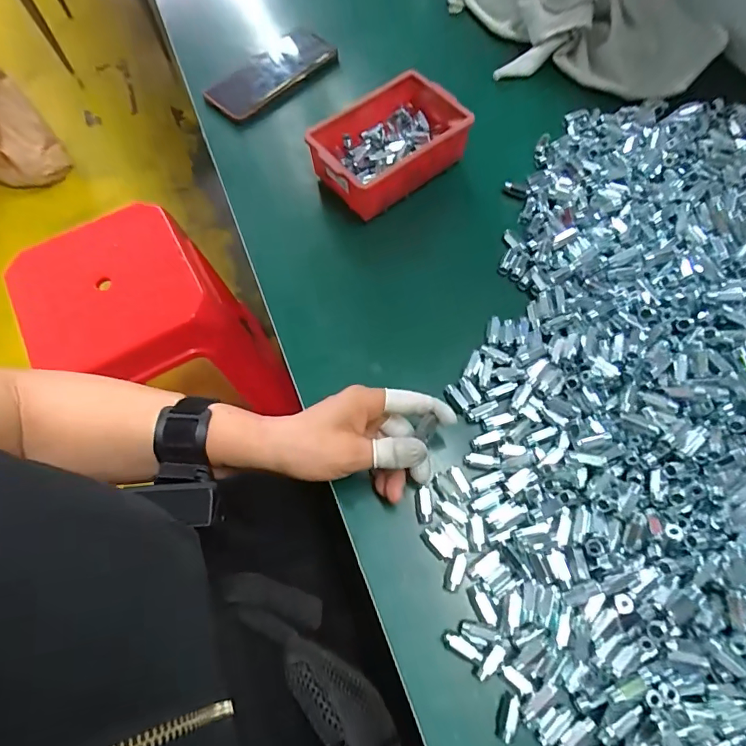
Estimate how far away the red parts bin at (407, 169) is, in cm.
47.7
